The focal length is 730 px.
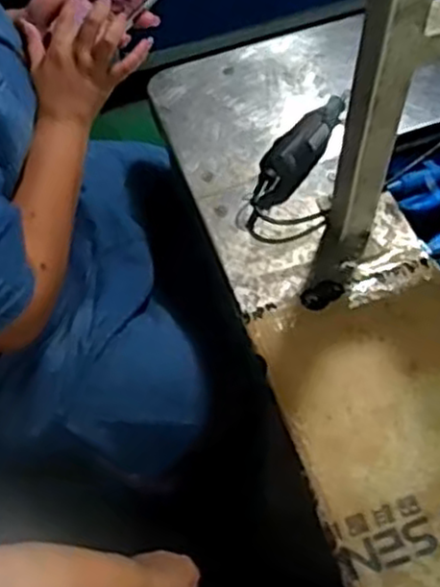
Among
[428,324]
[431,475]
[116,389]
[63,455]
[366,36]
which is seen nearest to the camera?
[366,36]

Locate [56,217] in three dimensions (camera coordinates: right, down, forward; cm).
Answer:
(-16.8, -7.7, 75.2)

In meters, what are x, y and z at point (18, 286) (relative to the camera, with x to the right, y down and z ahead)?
(-0.184, -0.006, 0.669)

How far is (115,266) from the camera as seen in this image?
1036mm

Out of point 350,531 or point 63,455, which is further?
point 63,455

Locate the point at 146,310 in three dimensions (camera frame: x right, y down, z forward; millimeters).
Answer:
(-103, 25, 1030)

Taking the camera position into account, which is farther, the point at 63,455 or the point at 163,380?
the point at 63,455

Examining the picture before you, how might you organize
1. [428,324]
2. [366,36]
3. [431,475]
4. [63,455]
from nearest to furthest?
1. [366,36]
2. [431,475]
3. [428,324]
4. [63,455]

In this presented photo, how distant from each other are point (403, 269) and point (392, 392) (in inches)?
6.58

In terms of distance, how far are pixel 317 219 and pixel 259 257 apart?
0.305 ft

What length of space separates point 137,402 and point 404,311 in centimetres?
35.3

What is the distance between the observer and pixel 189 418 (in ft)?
3.204

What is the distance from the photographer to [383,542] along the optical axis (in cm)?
71.1

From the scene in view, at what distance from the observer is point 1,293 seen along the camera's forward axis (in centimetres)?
65.7

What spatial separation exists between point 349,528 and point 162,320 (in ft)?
1.351

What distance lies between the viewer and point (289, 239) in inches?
36.01

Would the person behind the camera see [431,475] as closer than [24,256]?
No

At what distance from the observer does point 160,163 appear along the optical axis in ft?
3.891

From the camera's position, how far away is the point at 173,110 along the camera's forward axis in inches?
40.50

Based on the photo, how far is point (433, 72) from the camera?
1.036 meters

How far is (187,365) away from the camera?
3.254 feet

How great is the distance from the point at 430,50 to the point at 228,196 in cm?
34.8

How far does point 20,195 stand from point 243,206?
30.1cm
